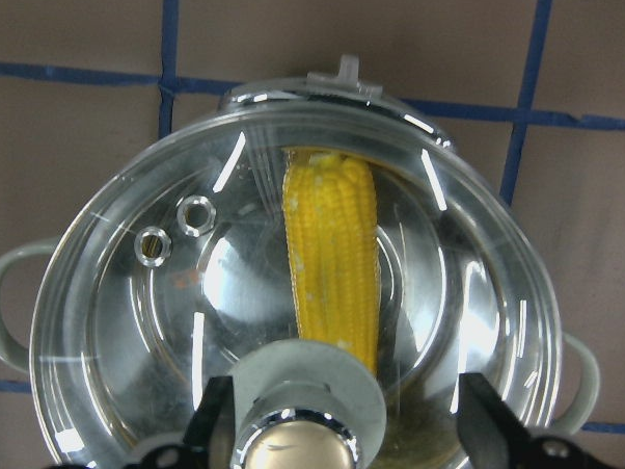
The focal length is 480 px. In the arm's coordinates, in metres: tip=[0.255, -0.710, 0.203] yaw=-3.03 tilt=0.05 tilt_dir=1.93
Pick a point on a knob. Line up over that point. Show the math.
Knob: pixel (301, 434)
Where the gripper would land: (338, 356)
Offset right in the image ≈ -0.014 m
Offset up in the image ≈ -0.017 m
Image right, in the arm's axes = (cos(yaw), sin(yaw)) = (cos(-3.03), sin(-3.03)) = (-0.994, -0.111)
Image up, in the arm's axes = (-sin(yaw), cos(yaw)) = (0.111, -0.994)
Move = offset right · image right + offset up · image up = -0.014 · (-0.994, -0.111) + (-0.017) · (0.111, -0.994) = (0.012, 0.018) m
Target = tip + move = (0.255, -0.710) + (0.012, 0.018) = (0.267, -0.692) m
Length of the move = √(0.012² + 0.018²) = 0.022 m
Lined up to begin with (within 0.02 m)? 0.022 ≥ 0.02, so no
